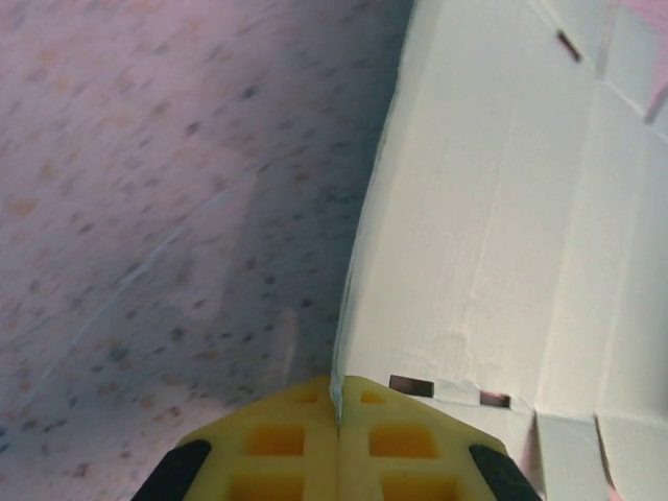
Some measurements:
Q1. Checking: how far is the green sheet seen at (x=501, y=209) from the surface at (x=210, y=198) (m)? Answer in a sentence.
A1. The actual distance between the green sheet seen at (x=501, y=209) and the surface at (x=210, y=198) is close to 0.105 m.

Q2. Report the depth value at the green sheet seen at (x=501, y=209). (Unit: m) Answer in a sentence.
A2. The green sheet seen at (x=501, y=209) lies at roughly 0.152 m from the camera.

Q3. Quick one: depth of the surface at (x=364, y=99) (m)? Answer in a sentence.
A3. The range from the camera to the surface at (x=364, y=99) is 0.129 m.

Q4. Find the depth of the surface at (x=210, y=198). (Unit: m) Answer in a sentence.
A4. The image puts the surface at (x=210, y=198) at a depth of 0.108 m.

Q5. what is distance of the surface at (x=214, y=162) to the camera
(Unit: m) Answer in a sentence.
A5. The range from the camera to the surface at (x=214, y=162) is 0.108 m.

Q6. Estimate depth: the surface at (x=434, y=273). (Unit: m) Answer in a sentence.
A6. The surface at (x=434, y=273) appears at a camera distance of 0.137 m.

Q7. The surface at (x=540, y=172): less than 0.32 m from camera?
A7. Yes.

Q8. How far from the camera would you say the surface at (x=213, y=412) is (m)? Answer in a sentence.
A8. The distance from the camera to the surface at (x=213, y=412) is 0.107 m.

